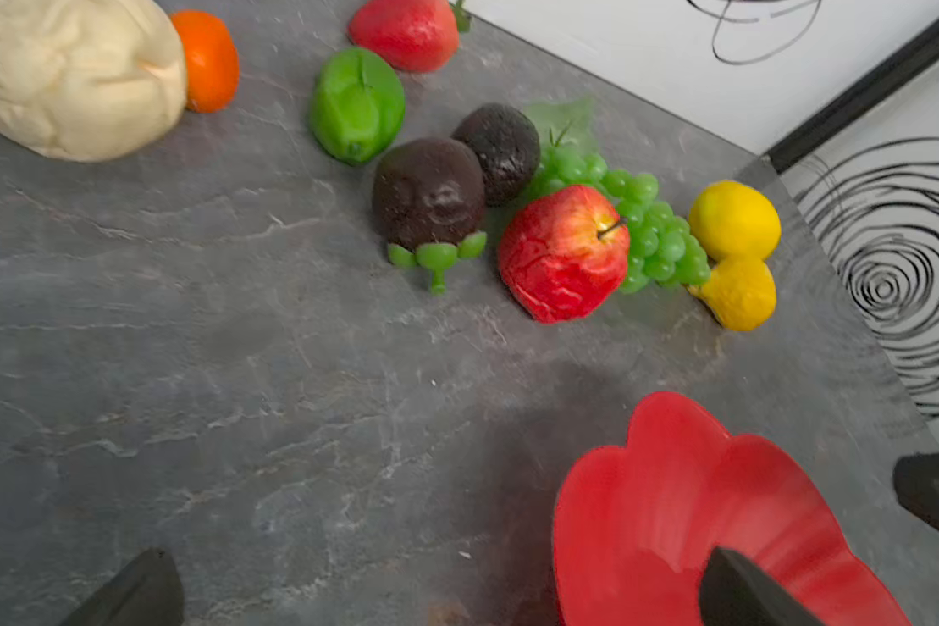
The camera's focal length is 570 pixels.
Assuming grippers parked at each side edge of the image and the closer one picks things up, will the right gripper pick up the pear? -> yes
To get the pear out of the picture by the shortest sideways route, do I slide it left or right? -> right
